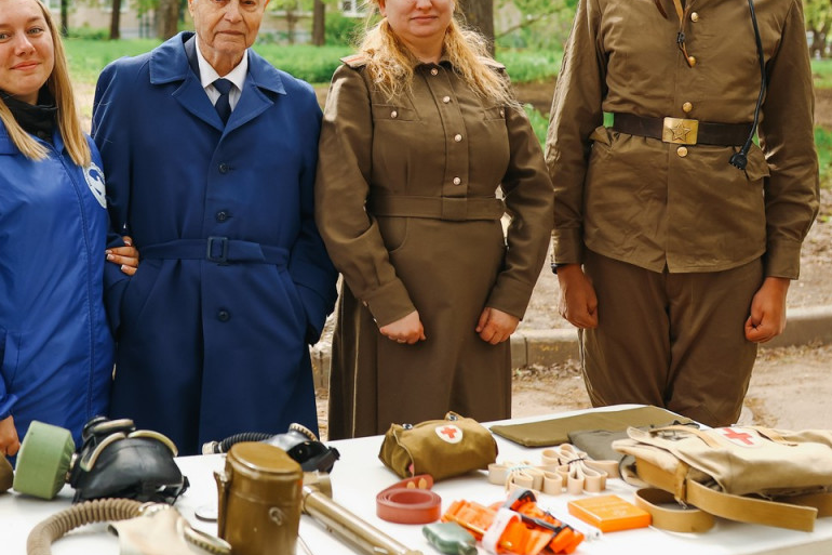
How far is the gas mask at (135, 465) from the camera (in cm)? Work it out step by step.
Edges: (68, 481), (187, 482)
Actual span ≈ 23.1 cm
Span in the image = √((187 - 68)² + (482 - 481)²) = 119 px
Focal length ≈ 1100 px
Depth = focal length × actual span / span in the image = 1100 × 23.1 / 119 = 213.5 cm
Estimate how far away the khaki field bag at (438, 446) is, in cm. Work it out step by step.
Edges: (381, 461), (494, 437)
Actual span ≈ 25.0 cm
Span in the image = √((494 - 381)² + (461 - 437)²) = 116 px
Depth = focal length × actual span / span in the image = 1100 × 25.0 / 116 = 237.1 cm
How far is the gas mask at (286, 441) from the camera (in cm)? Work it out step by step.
Edges: (207, 444), (334, 466)
Actual span ≈ 27.5 cm
Span in the image = √((334 - 207)² + (466 - 444)²) = 129 px
Depth = focal length × actual span / span in the image = 1100 × 27.5 / 129 = 234.5 cm
